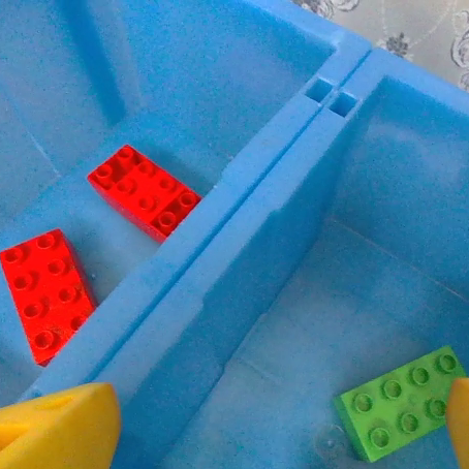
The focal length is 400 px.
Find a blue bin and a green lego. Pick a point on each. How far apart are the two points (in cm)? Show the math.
Blue bin: pixel (210, 85), depth ≈ 21.9 cm
Green lego: pixel (388, 412), depth ≈ 18.7 cm
Difference across the image ≈ 18.8 cm
Depth difference = 21.9 − 18.7 = 3.2 cm
Distance = √(difference across the image² + depth difference²) = √(18.8² + 3.2²) = 19.1 cm
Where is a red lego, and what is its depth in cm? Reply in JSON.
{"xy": [54, 300], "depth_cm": 19.5}
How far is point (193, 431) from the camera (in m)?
0.193
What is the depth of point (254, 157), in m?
0.132
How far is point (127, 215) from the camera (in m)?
0.231
